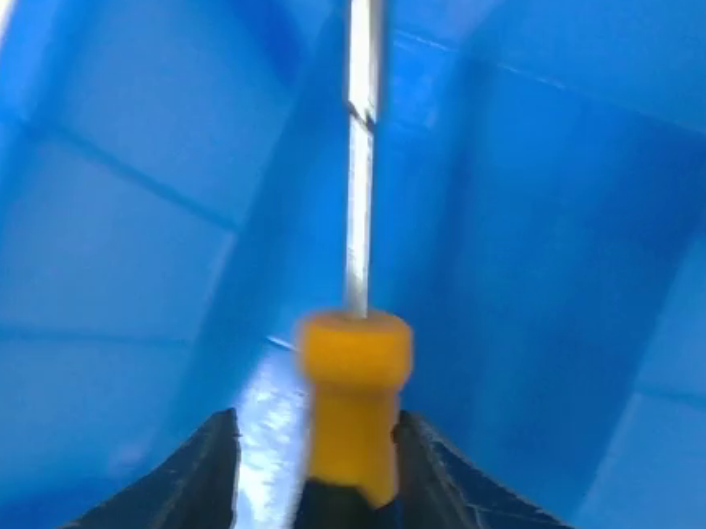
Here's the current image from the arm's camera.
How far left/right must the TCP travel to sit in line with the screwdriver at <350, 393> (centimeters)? 0.7 to the right
